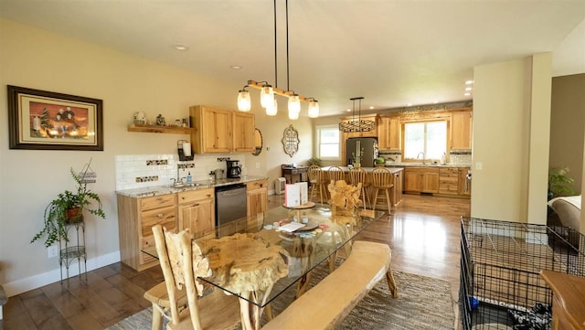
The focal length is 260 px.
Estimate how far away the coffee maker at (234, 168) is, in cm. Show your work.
Opposite edges: (233, 159), (233, 178)
Real span ≈ 32.8 cm
Span in the image = 178 - 159 = 19 px
Depth = focal length · real span / span in the image = 260 · 32.8 / 19 = 448.8 cm
